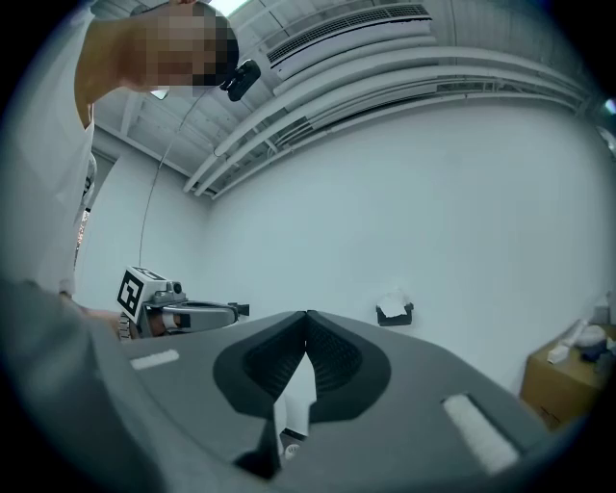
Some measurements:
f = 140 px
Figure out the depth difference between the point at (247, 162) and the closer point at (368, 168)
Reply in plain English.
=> Subtracting the depth of the point at (368, 168) from that of the point at (247, 162) gives 0.888 meters.
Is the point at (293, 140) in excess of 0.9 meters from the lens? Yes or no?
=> yes
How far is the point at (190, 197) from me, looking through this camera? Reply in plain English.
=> From where the picture was taken, the point at (190, 197) is about 1.821 meters away.
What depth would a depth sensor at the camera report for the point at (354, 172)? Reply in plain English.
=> The range from the camera to the point at (354, 172) is 0.991 meters.
